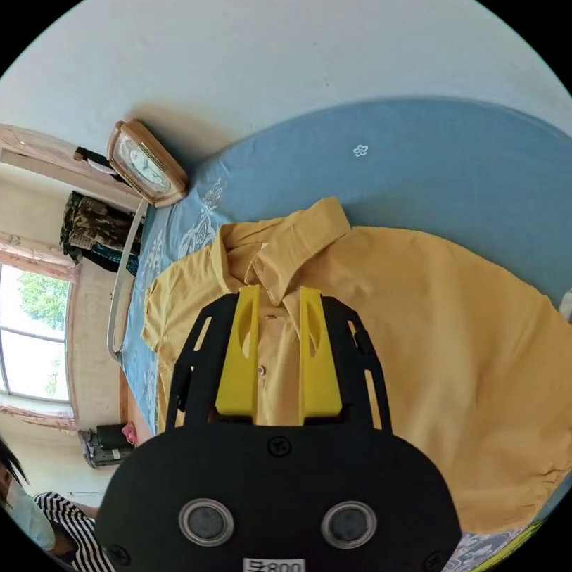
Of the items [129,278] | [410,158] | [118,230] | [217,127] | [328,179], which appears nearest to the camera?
[410,158]

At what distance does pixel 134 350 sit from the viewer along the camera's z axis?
68.9 centimetres

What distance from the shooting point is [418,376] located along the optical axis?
15.8 cm

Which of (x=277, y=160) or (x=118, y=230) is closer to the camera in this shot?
(x=277, y=160)

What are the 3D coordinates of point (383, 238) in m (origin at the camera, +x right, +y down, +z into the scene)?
(0.111, -0.054, 0.208)

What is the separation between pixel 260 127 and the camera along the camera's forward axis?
42.0 centimetres

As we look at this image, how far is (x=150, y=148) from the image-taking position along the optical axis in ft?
1.443

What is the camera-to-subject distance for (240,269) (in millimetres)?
343

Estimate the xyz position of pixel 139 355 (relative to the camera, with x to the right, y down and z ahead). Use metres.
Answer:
(-0.593, 0.278, 0.636)

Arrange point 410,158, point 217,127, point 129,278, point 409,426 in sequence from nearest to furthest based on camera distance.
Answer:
point 409,426
point 410,158
point 217,127
point 129,278

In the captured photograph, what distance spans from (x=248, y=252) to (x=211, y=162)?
0.447 m

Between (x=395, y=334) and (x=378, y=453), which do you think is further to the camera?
(x=395, y=334)

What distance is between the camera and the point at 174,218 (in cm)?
64.7

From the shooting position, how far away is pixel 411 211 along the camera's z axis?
201mm

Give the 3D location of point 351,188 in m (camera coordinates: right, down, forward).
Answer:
(0.093, -0.138, 0.253)

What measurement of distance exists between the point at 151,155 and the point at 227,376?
71.4 cm

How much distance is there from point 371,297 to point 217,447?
0.198 m

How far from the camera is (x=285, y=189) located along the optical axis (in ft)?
1.081

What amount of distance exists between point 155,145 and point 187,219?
0.279 metres

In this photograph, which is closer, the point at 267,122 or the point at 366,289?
the point at 366,289

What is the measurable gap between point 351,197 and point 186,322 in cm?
43.5

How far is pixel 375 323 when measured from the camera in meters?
0.195

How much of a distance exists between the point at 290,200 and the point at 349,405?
0.319m
